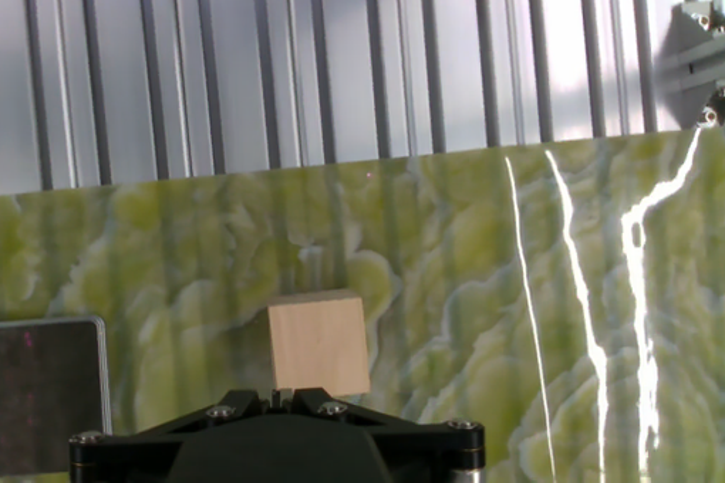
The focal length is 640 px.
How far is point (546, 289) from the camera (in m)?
0.471
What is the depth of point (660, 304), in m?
0.477
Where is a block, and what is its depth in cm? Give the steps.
Pixel: (317, 344)
Endpoints: (272, 349), (366, 340)
Size in the image = sqrt((366 - 272)^2 + (349 - 340)^2) = 94 px
Real size: about 5.9 cm
Depth = focal length * real size / size in the image = 640 * 5.9 / 94 = 40.2 cm
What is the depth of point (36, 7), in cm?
44.7
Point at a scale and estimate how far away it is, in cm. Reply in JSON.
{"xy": [9, 395], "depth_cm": 43.3}
